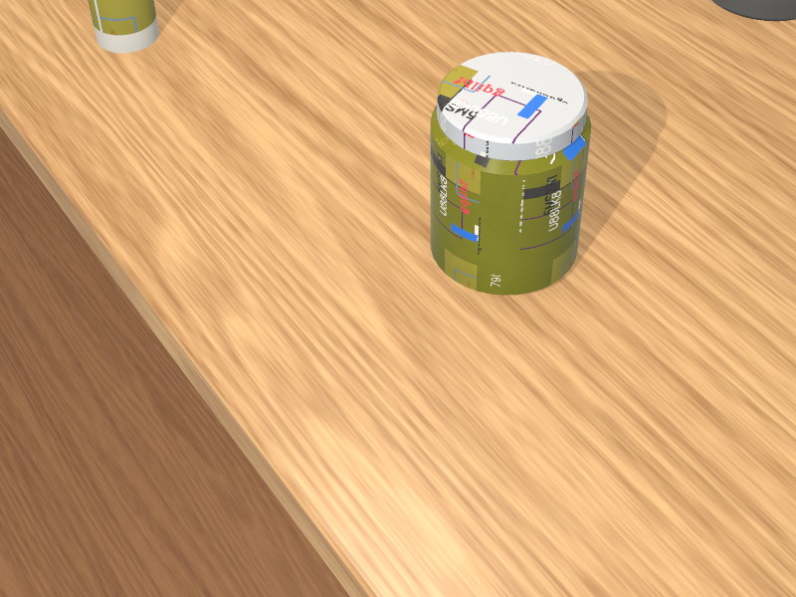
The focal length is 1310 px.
Not the pixel distance, the real one: how far is the jar near <507, 172> from the spot at <316, 347>?
=> around 145 millimetres
Range to the spot at <316, 347>?
=> around 724 millimetres
How far from the spot at <495, 277> is the spot at <450, 58>?
=> around 240 millimetres
Quick one: depth of the jar near <507, 172>?
=> around 678 millimetres
Tell me how far it is between the spot at <443, 112> and the spot at <59, 497>.
=> around 1013 millimetres
Which has the larger distance to the camera, the spot at <506, 548> or the spot at <59, 497>?
=> the spot at <59, 497>
What's the straight distance from the spot at <559, 148> over to the spot at <506, 548>?
=> around 207 millimetres
